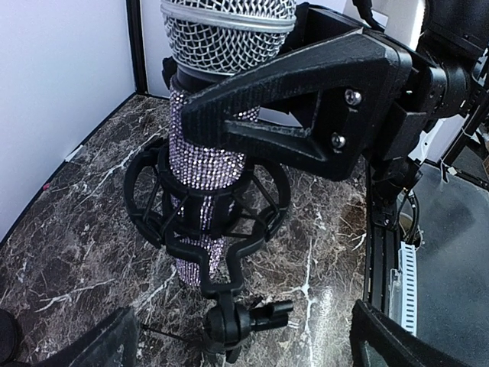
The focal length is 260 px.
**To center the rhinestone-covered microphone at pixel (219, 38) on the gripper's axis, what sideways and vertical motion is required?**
left by 0.8 centimeters and up by 9.9 centimeters

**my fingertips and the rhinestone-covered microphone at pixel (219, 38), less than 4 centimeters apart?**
no

